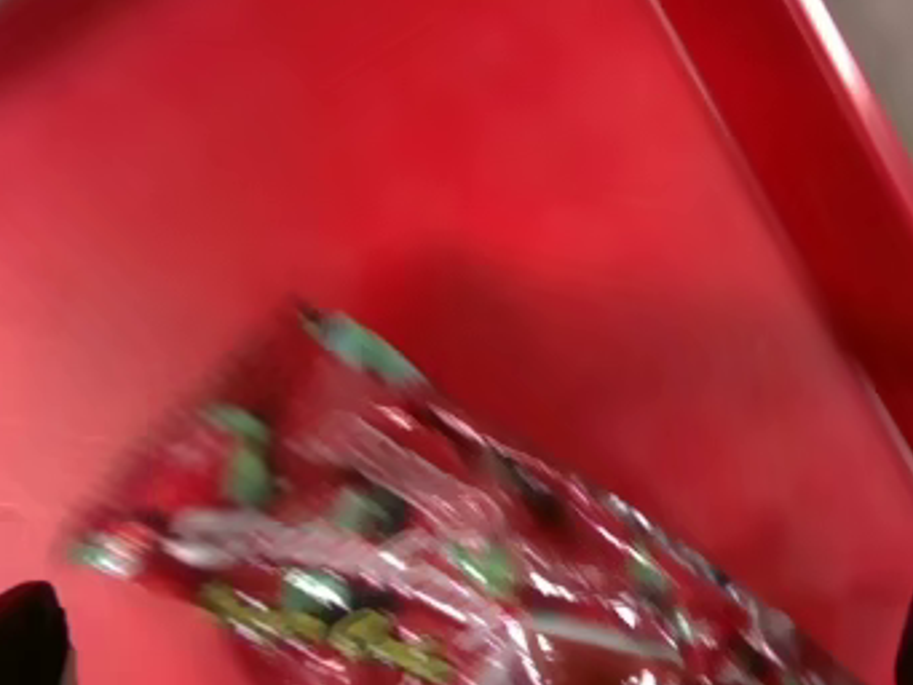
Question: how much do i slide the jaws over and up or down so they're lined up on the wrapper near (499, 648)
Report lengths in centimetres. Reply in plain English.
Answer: To aim the arm at the wrapper near (499, 648), jog it 0.2 cm to the right and 2.4 cm down.

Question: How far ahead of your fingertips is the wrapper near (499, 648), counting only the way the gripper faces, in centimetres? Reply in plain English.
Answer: The fingertips would draw level with the wrapper near (499, 648) after a forward move of 1.9 cm.

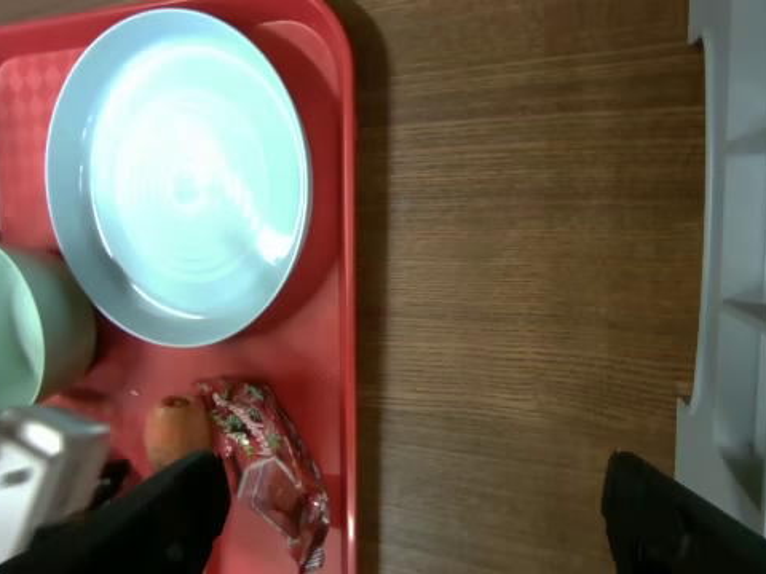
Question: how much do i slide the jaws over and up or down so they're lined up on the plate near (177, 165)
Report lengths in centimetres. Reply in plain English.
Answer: To aim the arm at the plate near (177, 165), jog it 14.0 cm to the left and 1.0 cm up.

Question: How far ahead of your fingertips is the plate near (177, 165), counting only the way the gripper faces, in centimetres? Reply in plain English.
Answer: The fingertips would draw level with the plate near (177, 165) after a forward move of 23.4 cm.

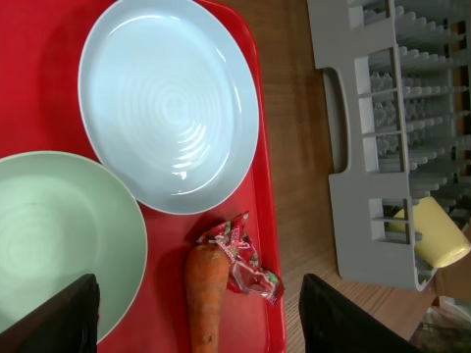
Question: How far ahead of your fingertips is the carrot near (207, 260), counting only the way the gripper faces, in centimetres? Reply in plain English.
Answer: The fingertips would draw level with the carrot near (207, 260) after a forward move of 13.9 cm.

